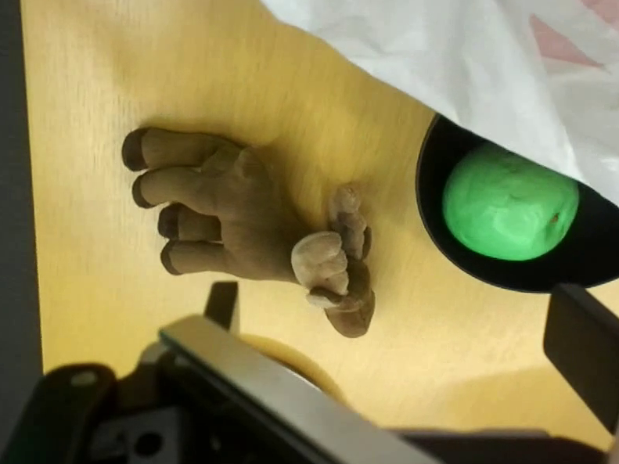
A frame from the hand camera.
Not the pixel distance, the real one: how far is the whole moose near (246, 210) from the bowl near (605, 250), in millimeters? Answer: 248
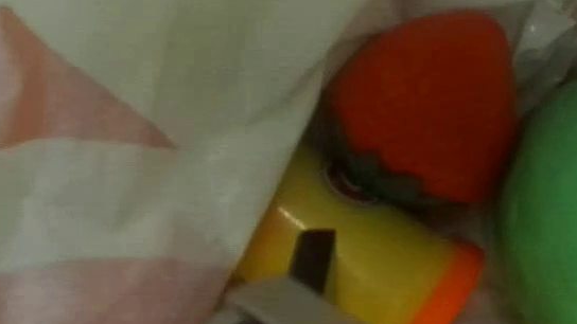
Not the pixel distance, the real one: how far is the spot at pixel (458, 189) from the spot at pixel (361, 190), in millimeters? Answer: 23
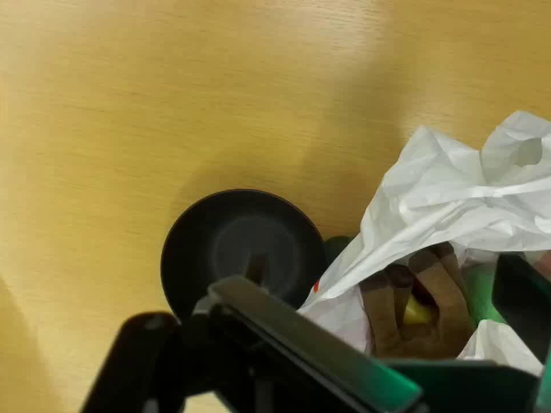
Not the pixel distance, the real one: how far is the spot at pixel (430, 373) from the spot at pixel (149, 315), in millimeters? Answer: 66
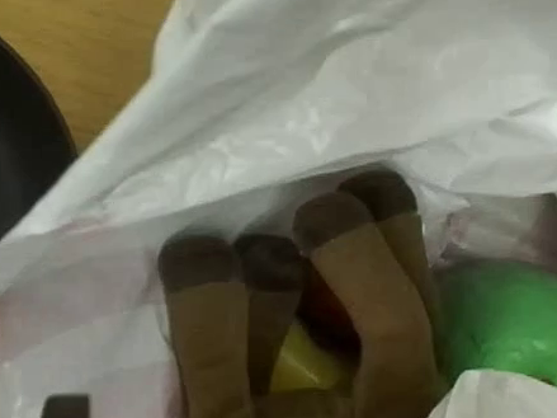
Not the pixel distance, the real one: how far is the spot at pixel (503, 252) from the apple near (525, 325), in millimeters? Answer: 54
